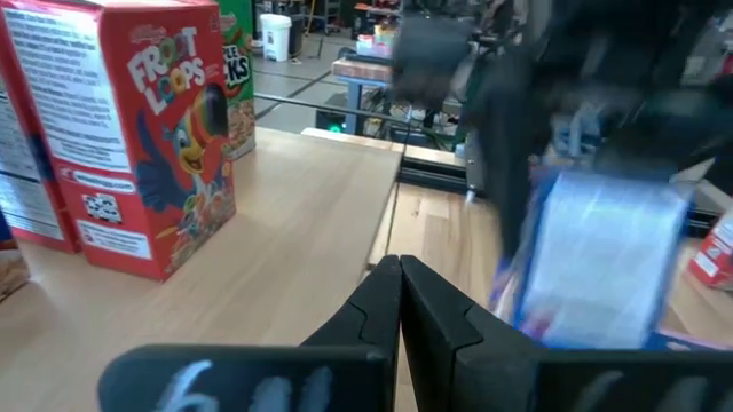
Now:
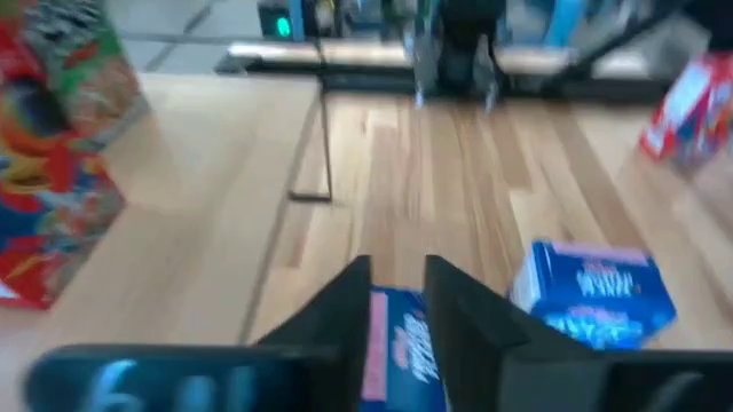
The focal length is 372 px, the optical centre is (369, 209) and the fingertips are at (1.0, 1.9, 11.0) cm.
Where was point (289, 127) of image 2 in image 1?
[376, 181]
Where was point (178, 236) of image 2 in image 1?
[279, 246]
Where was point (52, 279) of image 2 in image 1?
[176, 254]
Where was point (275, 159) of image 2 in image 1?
[366, 201]
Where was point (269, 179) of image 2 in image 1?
[361, 215]
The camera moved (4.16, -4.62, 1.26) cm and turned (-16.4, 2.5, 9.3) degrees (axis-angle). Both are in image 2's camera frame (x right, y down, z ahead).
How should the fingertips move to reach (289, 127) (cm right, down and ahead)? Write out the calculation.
Match in image 1: (376, 181)
Lens distortion: small
Without the rotation = (376, 181) rotated by (16.4, -2.5, -9.3) degrees = (346, 69)
Disparity in y = 69 - 127 = -58 px
Pixels from centre = 69 - 209 = -140 px
Depth = (focal length * move down - pixels from centre * move ahead) / disparity = (372 * (-4.62) - (-140) * 1.26) / (-58) = (-1718.64 - (-176.4)) / (-58) = -1542.24 / (-58) = 26.6 cm
Right of the camera = (x - centre x) * depth / focal length = (289 - 369) * 26.6 / 372 = -5.7 cm
Down from the camera = (y - centre y) * depth / focal length = (127 - 209) * 26.6 / 372 = -5.9 cm
From the fingertips = (right, down, depth) - fingertips = (-5.7, -5.9, 26.6) - (1.0, 1.9, 11.0) = (-6.7, -7.8, 15.6) cm
Is that point where the fingertips would close? no
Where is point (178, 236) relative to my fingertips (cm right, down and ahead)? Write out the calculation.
Match in image 1: (279, 246)
Lens distortion: small
Without the rotation = (279, 246) rotated by (16.4, -2.5, -9.3) degrees = (259, 155)
Disparity in x = 259 - 178 = 81 px
Pixels from centre = 259 - 369 = -110 px
Depth = (focal length * move right - pixels from centre * move ahead) / disparity = (372 * 4.16 - (-110) * 1.26) / 81 = (1547.52 - (-138.6)) / 81 = 1686.12 / 81 = 20.8 cm
Right of the camera = (x - centre x) * depth / focal length = (178 - 369) * 20.8 / 372 = -10.7 cm
Down from the camera = (y - centre y) * depth / focal length = (236 - 209) * 20.8 / 372 = 1.5 cm
From the fingertips = (right, down, depth) - fingertips = (-10.7, 1.5, 20.8) - (1.0, 1.9, 11.0) = (-11.7, -0.4, 9.8) cm
Is that point where the fingertips would close? no
